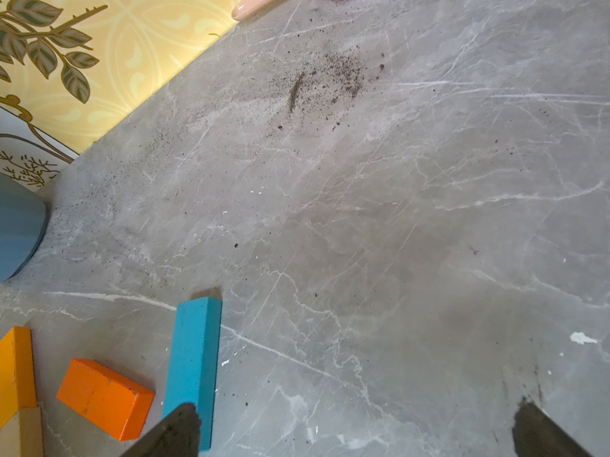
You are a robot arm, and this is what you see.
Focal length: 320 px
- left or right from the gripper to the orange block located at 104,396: left
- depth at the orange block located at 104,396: 9.4 inches
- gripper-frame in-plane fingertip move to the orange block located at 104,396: 7.2 inches left and 4.6 inches down
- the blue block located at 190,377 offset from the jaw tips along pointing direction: 3.4 inches
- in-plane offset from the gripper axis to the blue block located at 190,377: 4.2 inches left and 3.3 inches down
